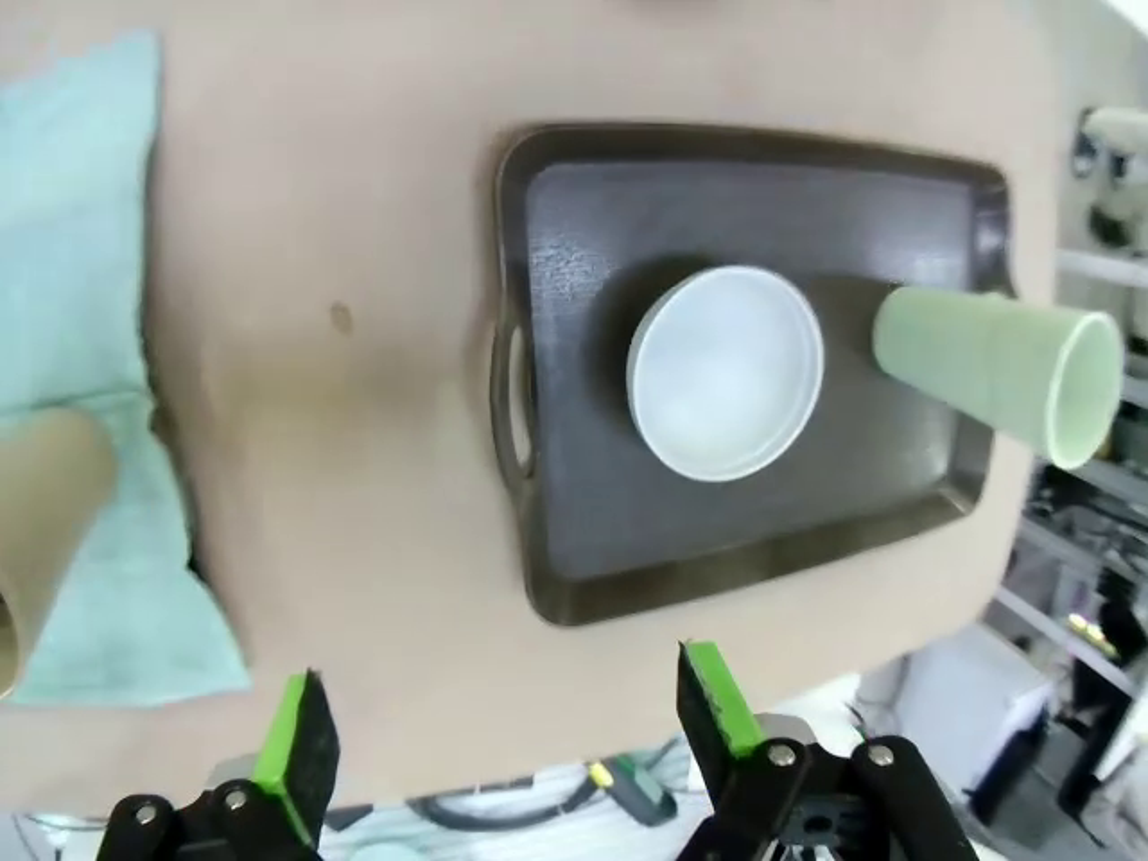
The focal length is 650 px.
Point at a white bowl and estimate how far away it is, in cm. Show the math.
Location: (727, 350)
Endpoints: (724, 268), (724, 479)
Size in the image = 479 - 268 = 211 px
Actual size ~ 11.4 cm
Distance = focal length * actual size / size in the image = 650 * 11.4 / 211 = 35.1 cm
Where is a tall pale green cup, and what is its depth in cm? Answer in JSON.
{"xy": [1034, 372], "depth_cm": 27.2}
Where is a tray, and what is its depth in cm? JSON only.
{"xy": [607, 210], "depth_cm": 33.8}
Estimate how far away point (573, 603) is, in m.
0.400
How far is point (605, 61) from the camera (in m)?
0.313
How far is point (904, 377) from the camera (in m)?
0.394
